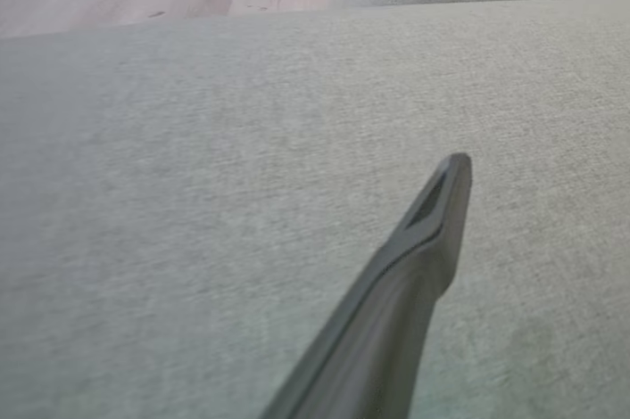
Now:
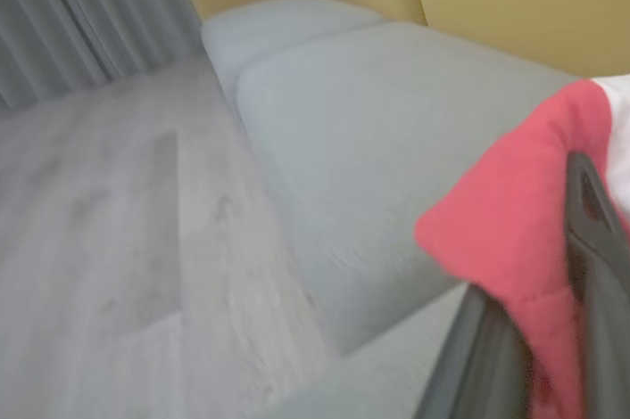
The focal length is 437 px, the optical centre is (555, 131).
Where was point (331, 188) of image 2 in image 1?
out of view
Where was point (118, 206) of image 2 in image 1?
out of view
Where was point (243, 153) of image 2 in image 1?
out of view
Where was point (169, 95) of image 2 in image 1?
out of view
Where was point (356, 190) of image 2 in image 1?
out of view
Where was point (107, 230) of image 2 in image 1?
out of view
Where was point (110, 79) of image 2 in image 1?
out of view
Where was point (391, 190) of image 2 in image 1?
out of view
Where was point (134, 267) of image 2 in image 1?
out of view
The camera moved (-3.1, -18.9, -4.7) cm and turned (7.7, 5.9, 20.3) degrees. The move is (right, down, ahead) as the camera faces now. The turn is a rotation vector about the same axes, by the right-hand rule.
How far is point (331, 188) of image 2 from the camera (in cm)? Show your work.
Same point in image 1: out of view, so can't triangulate
Depth by eye ≈ 61.6 cm
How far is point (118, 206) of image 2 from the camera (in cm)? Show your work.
Same point in image 1: out of view, so can't triangulate
Depth by eye ≈ 128.4 cm
